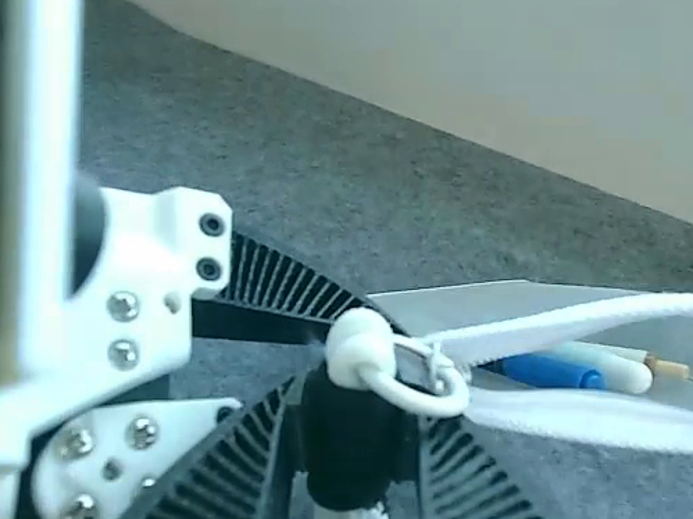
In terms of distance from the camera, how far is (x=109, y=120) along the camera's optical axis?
51.4 centimetres

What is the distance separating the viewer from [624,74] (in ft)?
1.41

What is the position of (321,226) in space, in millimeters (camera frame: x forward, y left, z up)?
(420, 17, 22)

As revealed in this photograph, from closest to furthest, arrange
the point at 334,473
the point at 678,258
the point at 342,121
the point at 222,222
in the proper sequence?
the point at 334,473 < the point at 222,222 < the point at 678,258 < the point at 342,121

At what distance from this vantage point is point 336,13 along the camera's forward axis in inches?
21.35

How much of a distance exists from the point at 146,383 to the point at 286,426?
33 millimetres

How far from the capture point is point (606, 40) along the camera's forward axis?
425mm

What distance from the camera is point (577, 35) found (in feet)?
1.43

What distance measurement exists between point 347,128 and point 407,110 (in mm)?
59

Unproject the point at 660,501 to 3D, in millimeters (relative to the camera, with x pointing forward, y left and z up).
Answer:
(272, -141, -109)

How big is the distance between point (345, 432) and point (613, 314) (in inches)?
2.42

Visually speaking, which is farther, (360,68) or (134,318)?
(360,68)

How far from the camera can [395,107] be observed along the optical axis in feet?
1.83

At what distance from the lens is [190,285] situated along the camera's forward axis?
13.3 centimetres

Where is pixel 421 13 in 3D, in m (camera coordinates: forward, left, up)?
(0.496, -0.059, 0.194)

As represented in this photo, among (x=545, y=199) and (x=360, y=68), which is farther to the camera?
(x=360, y=68)

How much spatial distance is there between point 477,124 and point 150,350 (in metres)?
0.44

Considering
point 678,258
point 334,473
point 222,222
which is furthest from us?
point 678,258

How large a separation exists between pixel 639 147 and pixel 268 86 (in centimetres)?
32.7

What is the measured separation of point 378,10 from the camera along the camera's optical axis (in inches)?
20.41

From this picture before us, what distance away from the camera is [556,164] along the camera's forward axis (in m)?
0.49

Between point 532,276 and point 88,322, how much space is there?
323 mm
